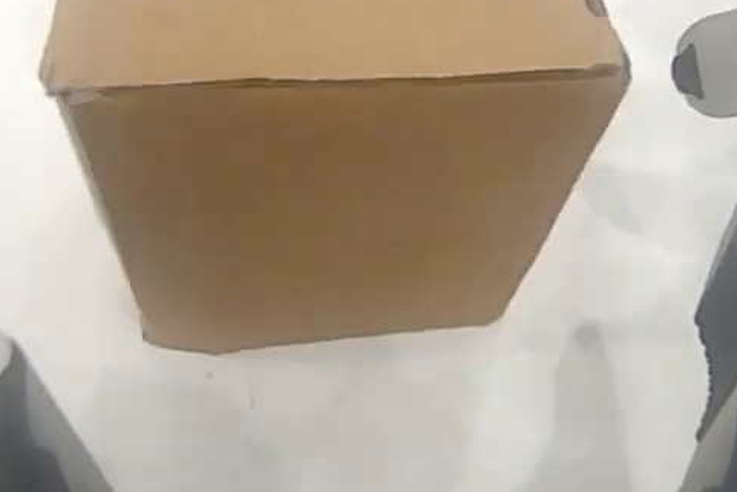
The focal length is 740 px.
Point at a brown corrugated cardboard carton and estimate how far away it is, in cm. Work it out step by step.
Position in the image: (333, 60)
Opposite edges: (45, 83), (611, 29)
Size in pixels = sqrt((611 - 45)^2 + (83 - 29)^2) = 569 px
Physical size: about 7.8 cm
Depth = focal length * physical size / size in pixels = 740 * 7.8 / 569 = 10.1 cm
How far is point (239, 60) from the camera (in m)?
0.10
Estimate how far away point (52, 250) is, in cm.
16.8
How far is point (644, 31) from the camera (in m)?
0.23
